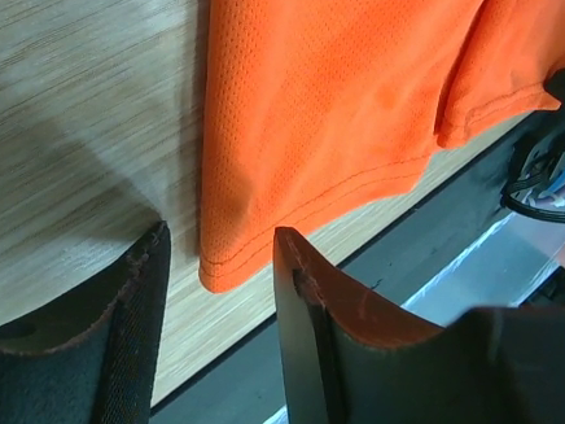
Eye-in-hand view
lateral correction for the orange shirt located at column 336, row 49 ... Right
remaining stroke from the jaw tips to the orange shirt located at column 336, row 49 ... 3.9 centimetres
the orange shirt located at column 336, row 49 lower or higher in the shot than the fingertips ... Higher
